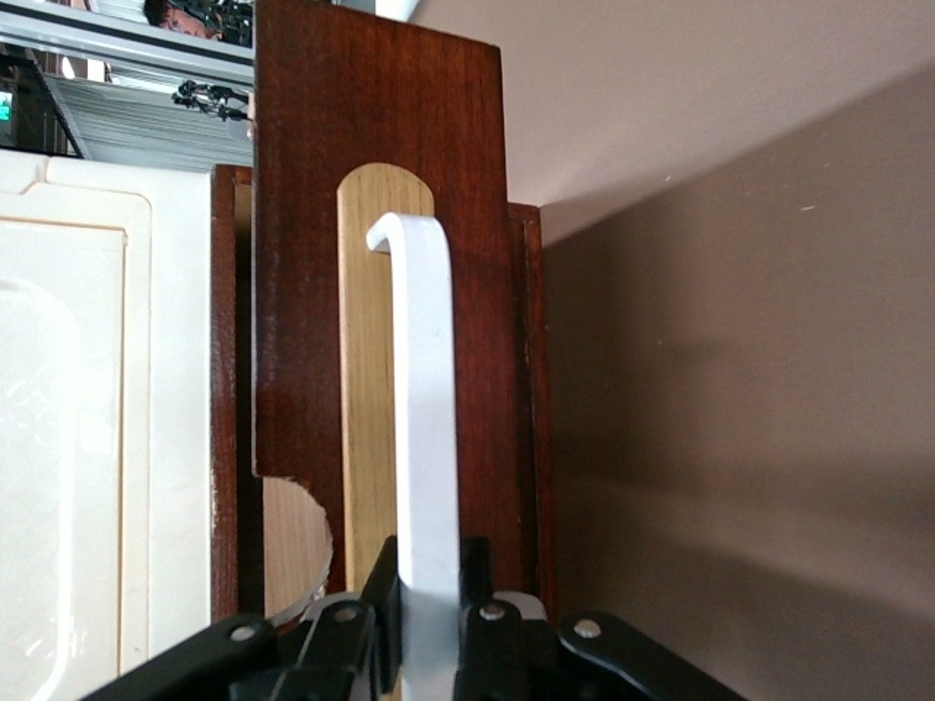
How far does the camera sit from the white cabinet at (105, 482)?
The white cabinet at (105, 482) sits about 27.8 centimetres away.
